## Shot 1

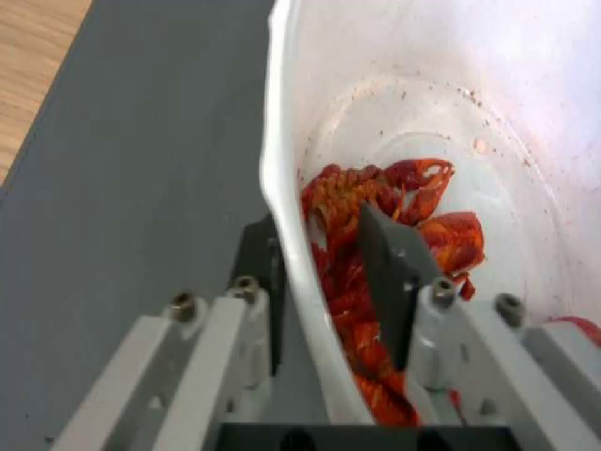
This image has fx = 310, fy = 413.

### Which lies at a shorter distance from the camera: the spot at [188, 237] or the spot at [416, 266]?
The spot at [416, 266].

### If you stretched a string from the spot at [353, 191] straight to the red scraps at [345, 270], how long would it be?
Around 2.9 centimeters.

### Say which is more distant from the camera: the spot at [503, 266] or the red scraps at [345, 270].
The spot at [503, 266].

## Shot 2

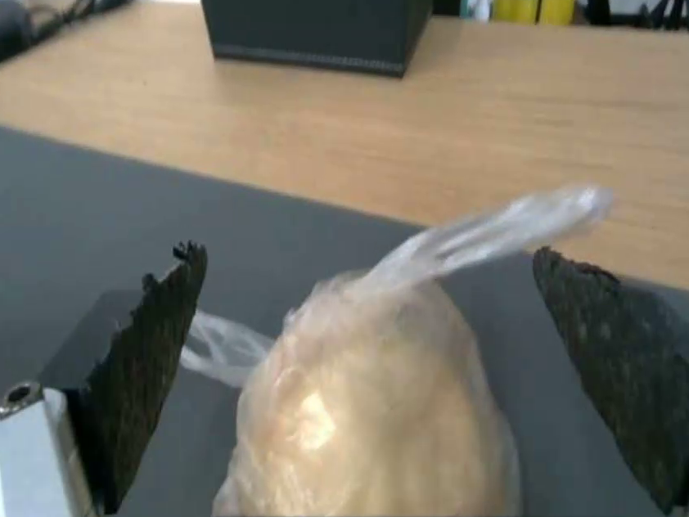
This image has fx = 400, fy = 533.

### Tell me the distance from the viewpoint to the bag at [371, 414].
Around 11.4 centimeters.

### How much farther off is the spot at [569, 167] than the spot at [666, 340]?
Around 18.1 centimeters.

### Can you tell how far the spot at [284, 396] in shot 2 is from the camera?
Around 12.0 centimeters.

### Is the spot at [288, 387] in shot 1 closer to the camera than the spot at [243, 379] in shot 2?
Yep.

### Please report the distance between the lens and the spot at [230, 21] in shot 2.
Around 38.7 centimeters.

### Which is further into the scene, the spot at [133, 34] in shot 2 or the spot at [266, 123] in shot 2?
The spot at [133, 34] in shot 2.

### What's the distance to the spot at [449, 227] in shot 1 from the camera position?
Around 15.2 centimeters.

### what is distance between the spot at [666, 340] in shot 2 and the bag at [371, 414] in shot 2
Around 6.9 centimeters.

